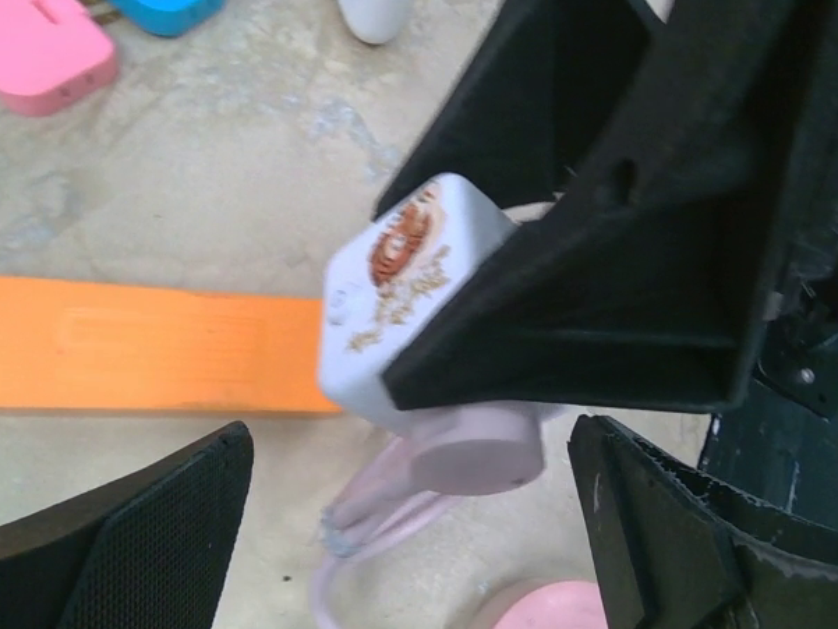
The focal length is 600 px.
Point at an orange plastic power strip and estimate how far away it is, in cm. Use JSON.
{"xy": [32, 343], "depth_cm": 22.1}
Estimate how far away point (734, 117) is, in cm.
8.7
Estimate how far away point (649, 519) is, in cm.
11.4
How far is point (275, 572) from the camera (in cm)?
25.7
